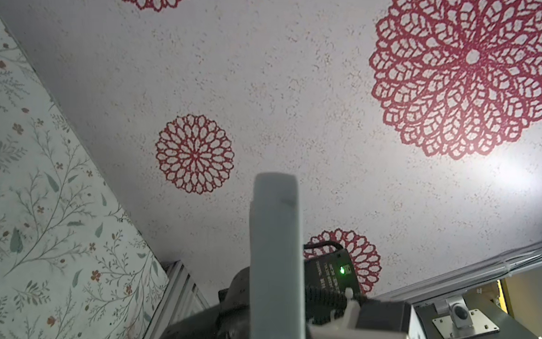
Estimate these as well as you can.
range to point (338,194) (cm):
70
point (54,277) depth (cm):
46
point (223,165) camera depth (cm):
69
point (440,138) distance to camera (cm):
64
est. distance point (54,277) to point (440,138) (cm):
72
